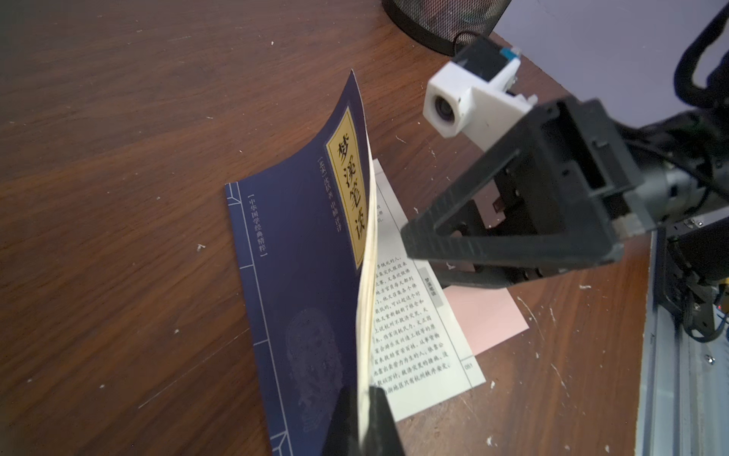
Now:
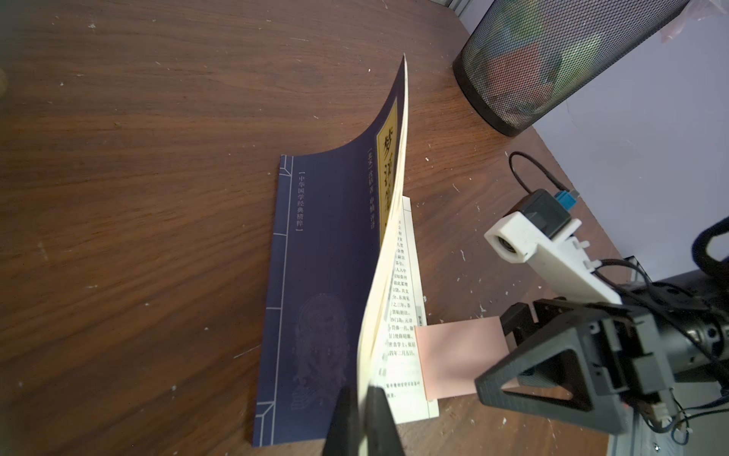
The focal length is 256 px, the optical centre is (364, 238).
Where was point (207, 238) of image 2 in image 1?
[93, 288]
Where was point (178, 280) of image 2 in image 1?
[65, 342]
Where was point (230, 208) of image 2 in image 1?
[116, 249]
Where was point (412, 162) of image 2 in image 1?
hidden
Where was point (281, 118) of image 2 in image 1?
[166, 132]
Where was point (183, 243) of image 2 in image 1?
[66, 302]
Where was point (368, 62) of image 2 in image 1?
[270, 34]
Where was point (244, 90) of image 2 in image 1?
[118, 117]
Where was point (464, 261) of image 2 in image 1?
hidden
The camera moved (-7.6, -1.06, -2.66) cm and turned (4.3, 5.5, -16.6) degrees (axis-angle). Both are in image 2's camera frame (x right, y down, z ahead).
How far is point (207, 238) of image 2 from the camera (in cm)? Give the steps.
In image 1: (93, 288)
Lens distortion: small
With the camera's turn undone = (93, 288) rotated by (-4.3, -5.5, 16.6) degrees = (26, 221)
Disparity in x = 26 - 207 = -181 px
Pixels from centre = 26 - 364 = -338 px
Depth = (focal length * move right - pixels from centre * move ahead) / disparity = (256 * (-7.6) - (-338) * (-2.66)) / (-181) = (-1945.6 - 899.08) / (-181) = -2844.68 / (-181) = 15.7 cm
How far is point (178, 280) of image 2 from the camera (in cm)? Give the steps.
In image 1: (65, 342)
Lens distortion: small
With the camera's turn undone = (65, 342) rotated by (-4.3, -5.5, 16.6) degrees = (-33, 271)
Disparity in x = -33 - 178 = -211 px
Pixels from centre = -33 - 364 = -397 px
Depth = (focal length * move right - pixels from centre * move ahead) / disparity = (256 * (-7.6) - (-397) * (-2.66)) / (-211) = (-1945.6 - 1056.02) / (-211) = -3001.62 / (-211) = 14.2 cm
